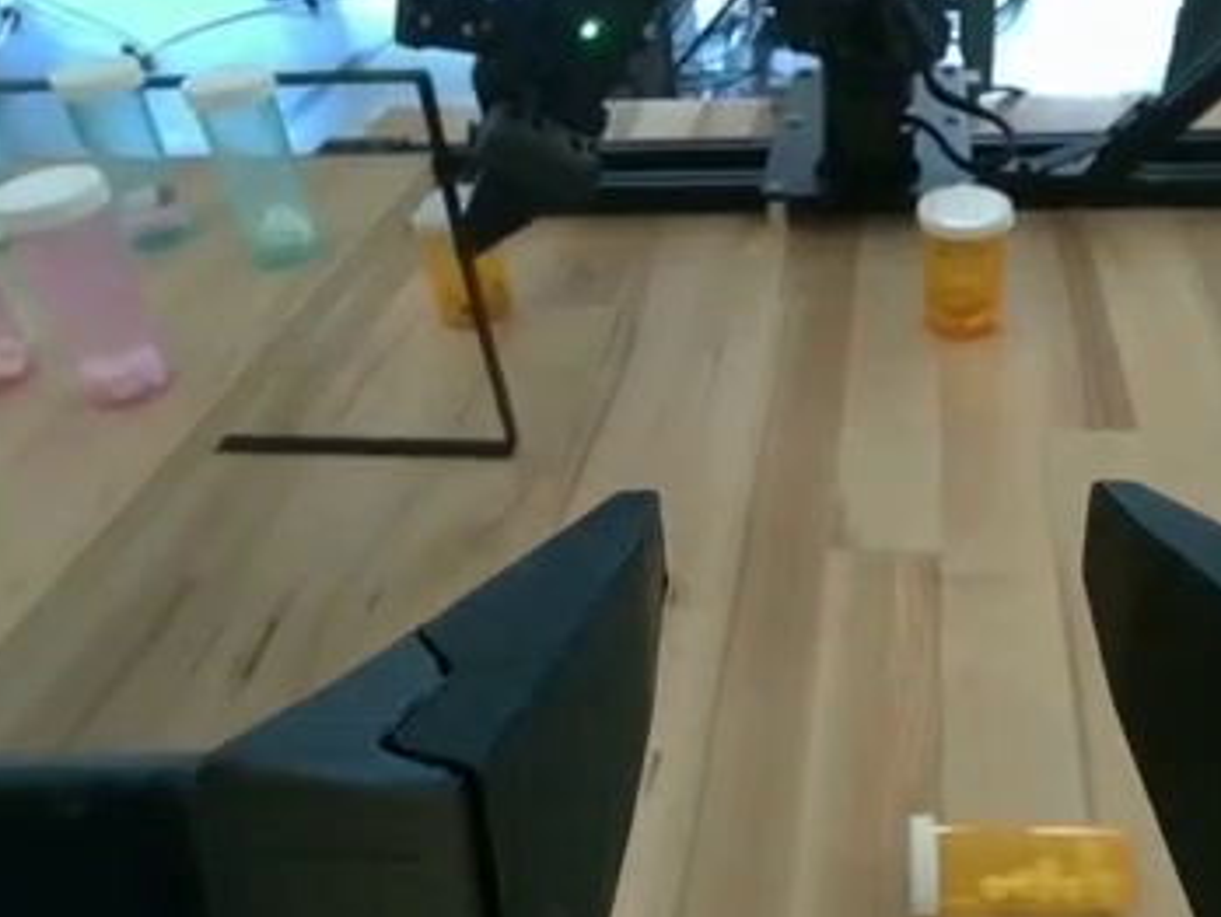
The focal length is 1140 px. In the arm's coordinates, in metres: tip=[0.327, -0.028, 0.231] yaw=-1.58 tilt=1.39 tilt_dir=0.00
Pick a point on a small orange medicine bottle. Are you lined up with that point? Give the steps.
Small orange medicine bottle: at (1002, 869)
Spot straight below the gripper: below the picture
Offset right in the picture: about 0.046 m
Offset up in the picture: about 0.116 m
Picture right, in the arm's axes = (cos(yaw), sin(yaw)) = (cos(-1.58), sin(-1.58)) = (-0.009, -1.000)
Picture up, in the arm's axes = (-sin(yaw), cos(yaw)) = (1.000, -0.009)
Move = offset right * picture right + offset up * picture up = 0.046 * (-0.009, -1.000) + 0.116 * (1.000, -0.009) = (0.116, -0.047) m
Goal = tip + move = (0.327, -0.028) + (0.116, -0.047) = (0.443, -0.075) m
Length of the move = sqrt(0.116^2 + (-0.047)^2) = 0.125 m
Lined up (within 0.02 m)? 0.125 >= 0.02, so no
